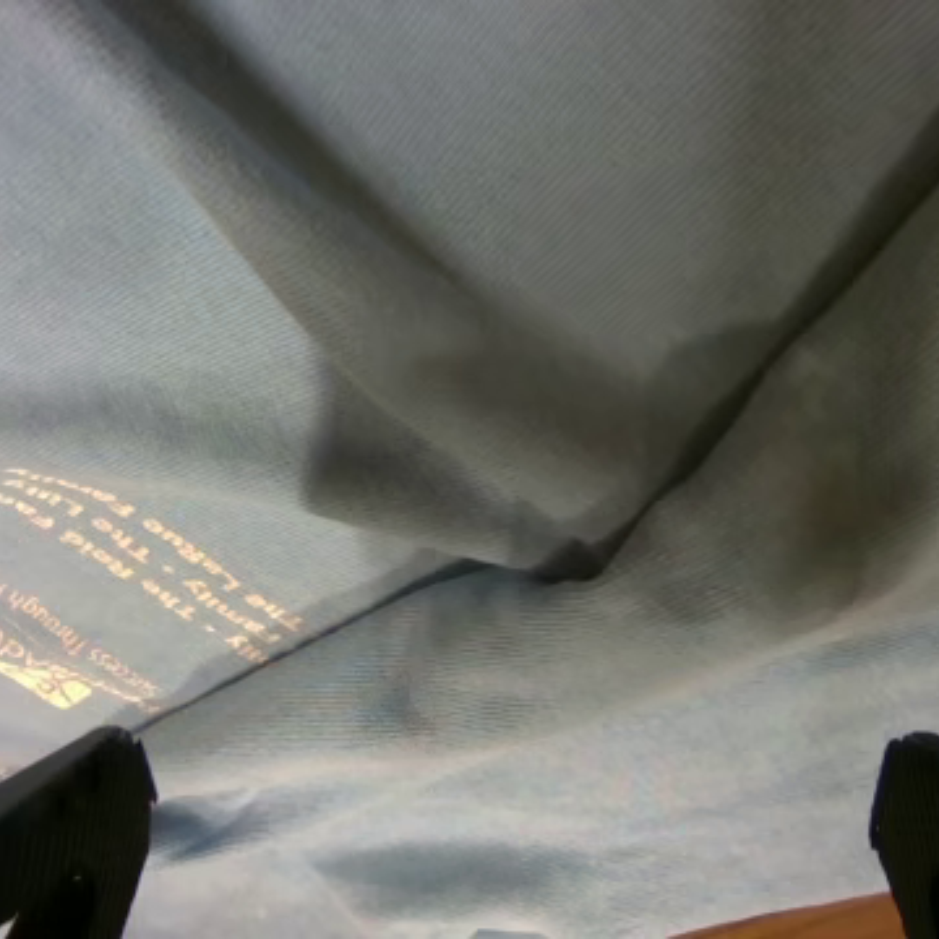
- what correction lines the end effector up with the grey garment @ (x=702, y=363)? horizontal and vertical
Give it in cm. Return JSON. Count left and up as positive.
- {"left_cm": -2.6, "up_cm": 3.6}
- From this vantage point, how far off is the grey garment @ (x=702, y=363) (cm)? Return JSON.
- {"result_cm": 11.4}
